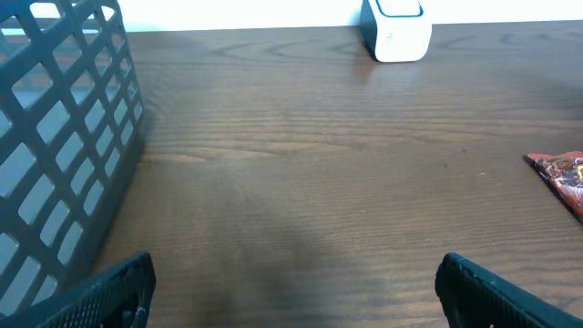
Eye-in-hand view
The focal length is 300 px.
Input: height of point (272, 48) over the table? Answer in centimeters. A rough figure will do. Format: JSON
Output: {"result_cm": 0}
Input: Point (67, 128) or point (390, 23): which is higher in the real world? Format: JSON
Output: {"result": "point (67, 128)"}
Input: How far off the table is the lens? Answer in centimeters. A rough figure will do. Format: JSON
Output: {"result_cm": 22}
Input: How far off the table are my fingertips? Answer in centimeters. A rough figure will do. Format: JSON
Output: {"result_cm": 13}
